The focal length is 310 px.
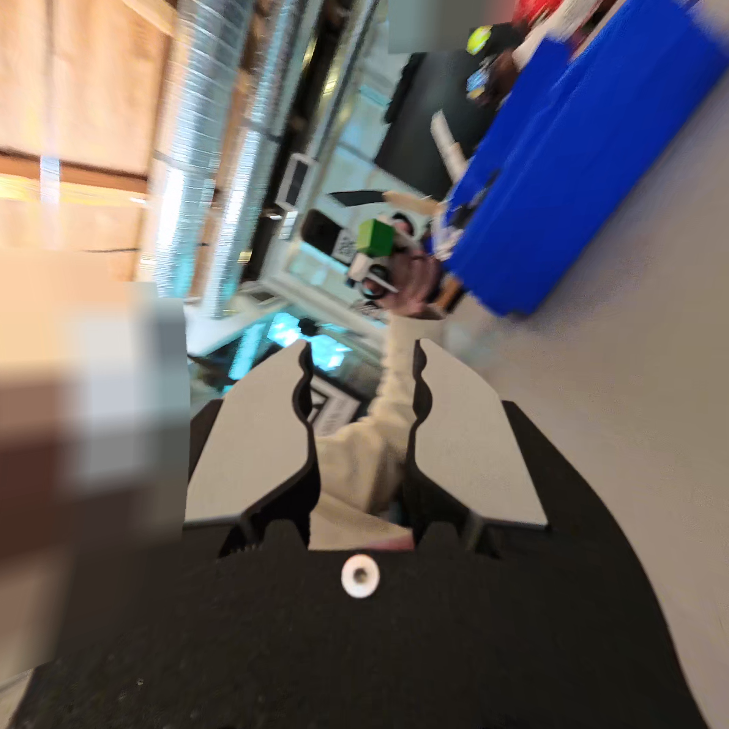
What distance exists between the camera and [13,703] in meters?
0.197

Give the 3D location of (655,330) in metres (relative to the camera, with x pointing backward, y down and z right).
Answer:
(-0.192, -0.022, 0.183)

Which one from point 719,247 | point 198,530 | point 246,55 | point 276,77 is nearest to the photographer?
point 198,530

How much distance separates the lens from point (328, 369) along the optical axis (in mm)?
4339

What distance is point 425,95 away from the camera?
3250mm

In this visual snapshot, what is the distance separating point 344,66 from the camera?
12.046 feet

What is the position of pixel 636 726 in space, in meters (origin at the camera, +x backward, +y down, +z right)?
(-0.036, 0.043, 0.032)

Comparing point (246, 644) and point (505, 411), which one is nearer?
point (246, 644)

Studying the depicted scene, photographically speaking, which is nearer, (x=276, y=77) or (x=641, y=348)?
(x=641, y=348)

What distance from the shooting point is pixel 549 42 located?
0.703 m

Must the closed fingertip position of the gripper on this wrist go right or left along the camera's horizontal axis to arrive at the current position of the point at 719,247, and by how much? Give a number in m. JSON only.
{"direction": "right", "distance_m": 0.212}

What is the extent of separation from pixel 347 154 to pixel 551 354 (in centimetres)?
545.3

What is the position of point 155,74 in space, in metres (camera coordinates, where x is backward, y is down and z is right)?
(-2.509, -2.378, -1.718)

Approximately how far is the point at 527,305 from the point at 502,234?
87 mm

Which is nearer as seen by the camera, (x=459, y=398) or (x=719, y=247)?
(x=459, y=398)

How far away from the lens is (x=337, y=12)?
357.5 cm

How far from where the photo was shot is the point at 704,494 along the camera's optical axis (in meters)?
0.127

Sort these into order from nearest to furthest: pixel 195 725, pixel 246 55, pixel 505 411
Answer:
pixel 195 725
pixel 505 411
pixel 246 55

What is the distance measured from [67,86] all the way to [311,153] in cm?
261.2

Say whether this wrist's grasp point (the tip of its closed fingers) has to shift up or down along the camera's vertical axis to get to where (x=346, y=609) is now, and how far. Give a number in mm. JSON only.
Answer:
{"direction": "down", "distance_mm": 46}

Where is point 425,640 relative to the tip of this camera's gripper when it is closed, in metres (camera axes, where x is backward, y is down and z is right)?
(0.101, 0.048, 0.009)

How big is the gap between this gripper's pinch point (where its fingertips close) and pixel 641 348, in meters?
0.184

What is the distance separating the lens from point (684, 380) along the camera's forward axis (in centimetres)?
15.9

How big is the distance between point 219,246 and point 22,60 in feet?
5.683

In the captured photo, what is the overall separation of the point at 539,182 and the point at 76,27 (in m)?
3.249

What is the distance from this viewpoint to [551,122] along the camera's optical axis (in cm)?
44.4

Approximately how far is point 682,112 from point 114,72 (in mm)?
3469
